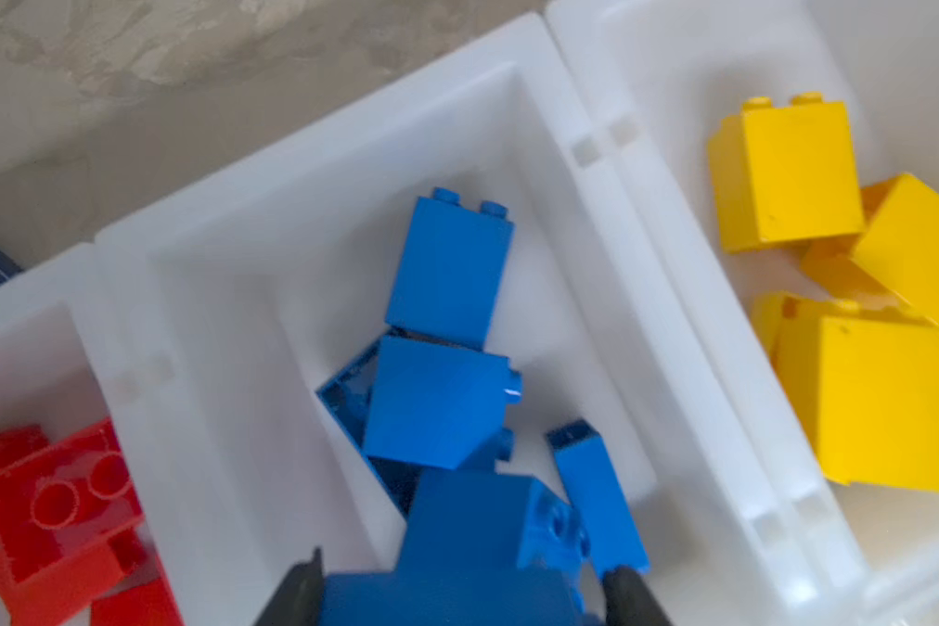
Is the left half of the image free of the yellow lego @ <777, 153>?
=> yes
If this photo were rotated 90 degrees clockwise, would the yellow lego @ <777, 153> be below or above the blue brick @ <456, 249>?
=> below
